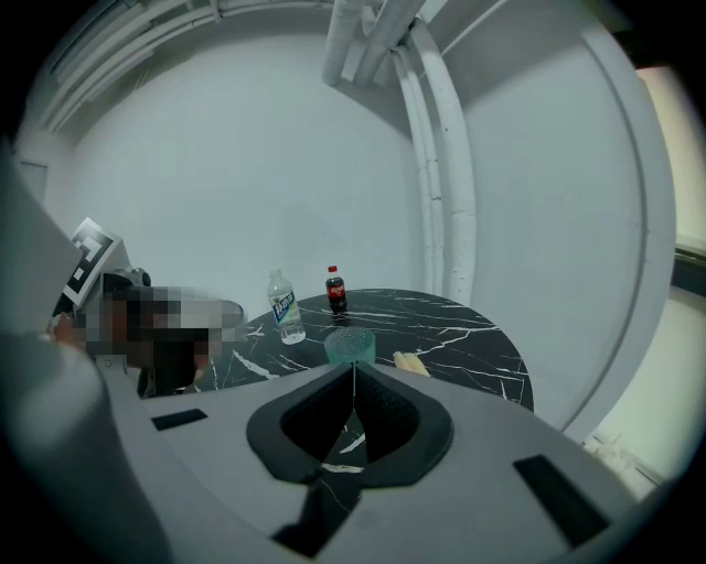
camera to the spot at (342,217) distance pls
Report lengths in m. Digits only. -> 0.870
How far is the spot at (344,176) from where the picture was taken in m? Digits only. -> 0.820
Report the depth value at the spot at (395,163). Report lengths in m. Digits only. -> 0.862
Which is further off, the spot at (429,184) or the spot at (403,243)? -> spot at (403,243)
